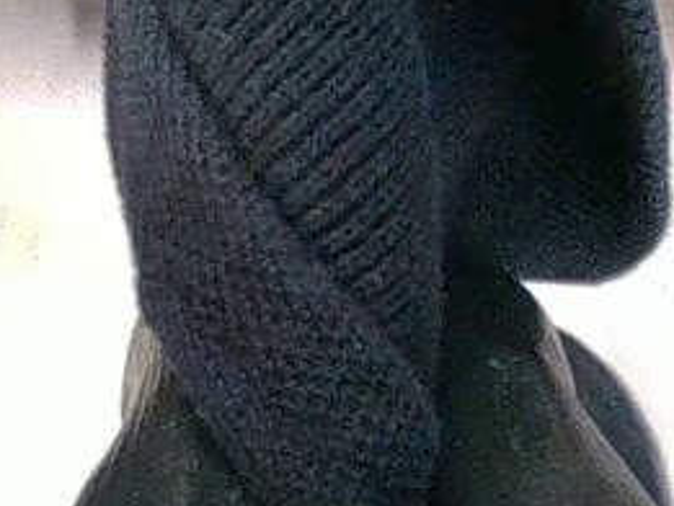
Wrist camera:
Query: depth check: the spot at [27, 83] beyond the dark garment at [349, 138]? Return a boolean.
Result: True
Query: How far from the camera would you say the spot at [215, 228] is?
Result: 0.060 metres
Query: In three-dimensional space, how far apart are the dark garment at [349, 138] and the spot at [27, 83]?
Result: 0.915 metres
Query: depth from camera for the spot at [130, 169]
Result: 0.065 metres
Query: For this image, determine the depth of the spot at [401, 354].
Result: 0.062 metres
